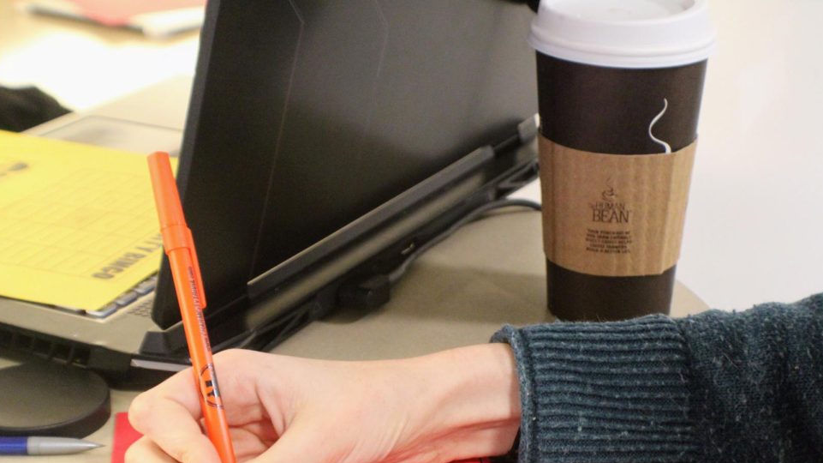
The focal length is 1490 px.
The brown cup sleeve @ x=613, y=210 measures 0.068 m across.
The camera is separated from the brown cup sleeve @ x=613, y=210 by 0.703 m.
